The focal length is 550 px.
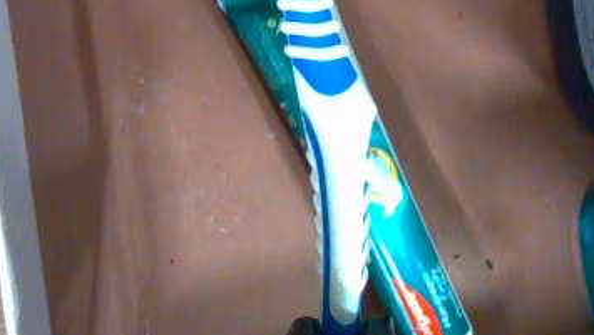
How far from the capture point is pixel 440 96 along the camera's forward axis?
0.173 metres

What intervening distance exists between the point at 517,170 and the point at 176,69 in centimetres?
11.5

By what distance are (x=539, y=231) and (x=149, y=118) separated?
5.20 inches

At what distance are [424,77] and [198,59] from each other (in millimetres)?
71

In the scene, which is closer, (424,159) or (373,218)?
(373,218)

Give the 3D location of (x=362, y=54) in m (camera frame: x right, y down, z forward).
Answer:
(0.021, -0.036, 0.169)

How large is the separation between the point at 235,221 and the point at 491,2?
0.358 feet

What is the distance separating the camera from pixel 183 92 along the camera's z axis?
0.535 feet

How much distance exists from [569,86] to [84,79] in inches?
6.09

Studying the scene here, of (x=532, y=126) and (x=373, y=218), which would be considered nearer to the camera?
(x=373, y=218)

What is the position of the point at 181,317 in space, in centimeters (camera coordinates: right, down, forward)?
(-3.4, 4.4, 16.6)

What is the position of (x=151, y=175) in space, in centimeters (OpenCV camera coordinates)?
(-4.2, 0.2, 16.3)

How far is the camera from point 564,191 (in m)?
0.180

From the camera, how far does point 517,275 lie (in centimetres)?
18.0

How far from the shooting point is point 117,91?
0.161m

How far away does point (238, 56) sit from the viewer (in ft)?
0.540

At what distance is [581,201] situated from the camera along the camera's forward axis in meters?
0.181

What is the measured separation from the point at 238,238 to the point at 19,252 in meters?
0.095

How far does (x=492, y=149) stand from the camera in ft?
0.579

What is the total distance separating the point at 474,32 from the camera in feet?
0.569

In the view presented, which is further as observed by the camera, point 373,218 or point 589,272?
point 589,272
